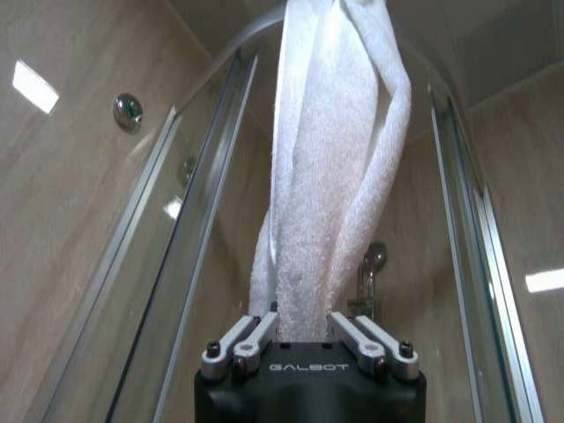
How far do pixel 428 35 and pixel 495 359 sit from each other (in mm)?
898

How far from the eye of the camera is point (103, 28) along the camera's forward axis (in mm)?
977

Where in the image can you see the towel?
(327, 176)

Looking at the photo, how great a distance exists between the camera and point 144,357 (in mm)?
460

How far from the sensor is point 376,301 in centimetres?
115.3

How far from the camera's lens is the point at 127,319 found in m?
0.799

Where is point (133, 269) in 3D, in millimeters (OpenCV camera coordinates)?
(-442, 116, 842)

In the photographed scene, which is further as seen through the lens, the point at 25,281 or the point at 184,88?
the point at 184,88

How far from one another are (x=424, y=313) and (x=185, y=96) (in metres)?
1.045

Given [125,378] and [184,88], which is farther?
[184,88]

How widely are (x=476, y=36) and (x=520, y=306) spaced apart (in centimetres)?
71.9

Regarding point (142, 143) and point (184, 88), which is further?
point (184, 88)

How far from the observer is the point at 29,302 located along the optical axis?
674 millimetres

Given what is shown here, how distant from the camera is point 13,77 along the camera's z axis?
0.754 meters

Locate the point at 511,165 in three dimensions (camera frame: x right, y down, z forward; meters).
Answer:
(0.831, -0.140, 1.038)

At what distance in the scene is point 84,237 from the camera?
2.598ft

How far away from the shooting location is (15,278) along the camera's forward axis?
26.19 inches

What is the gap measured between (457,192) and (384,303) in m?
0.538
